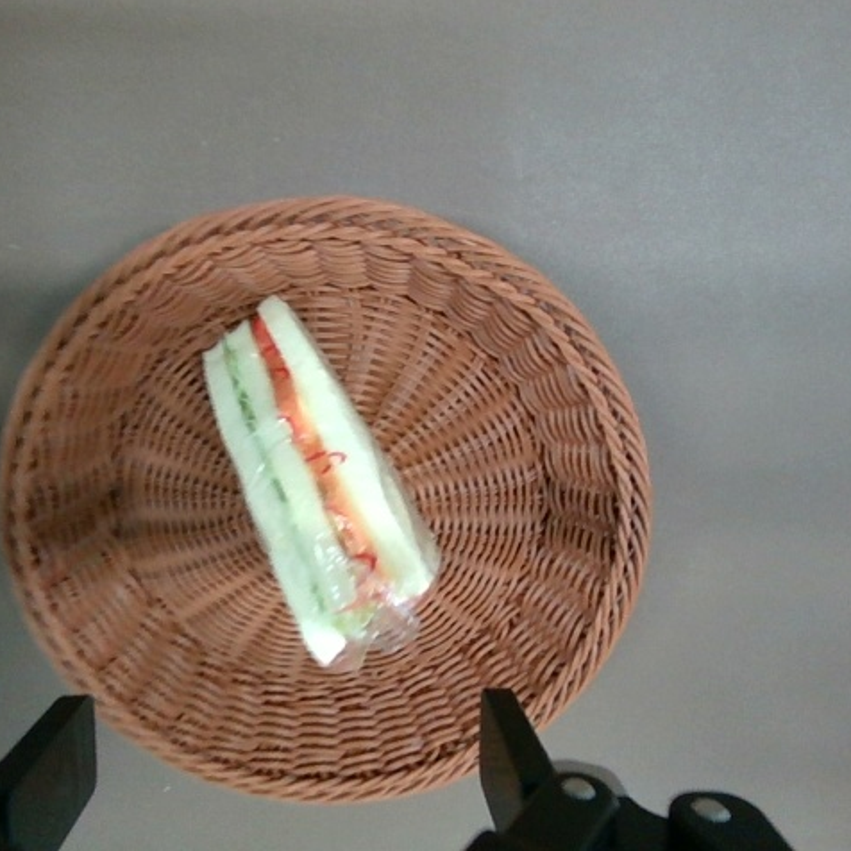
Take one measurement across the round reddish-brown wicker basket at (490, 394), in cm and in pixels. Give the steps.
Real span ≈ 28.9 cm
Edge pixels: (59, 664), (590, 327)
Span in the image = √((590 − 59)² + (664 − 327)²) = 629 px
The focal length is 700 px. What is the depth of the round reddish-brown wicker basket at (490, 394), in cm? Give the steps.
Depth = focal length × real span / span in the image = 700 × 28.9 / 629 = 32.2 cm
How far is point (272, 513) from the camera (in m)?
0.262
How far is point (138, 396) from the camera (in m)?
0.336
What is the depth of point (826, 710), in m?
0.411
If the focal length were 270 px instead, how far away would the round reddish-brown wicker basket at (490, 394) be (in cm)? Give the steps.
Depth = focal length × real span / span in the image = 270 × 28.9 / 629 = 12.4 cm
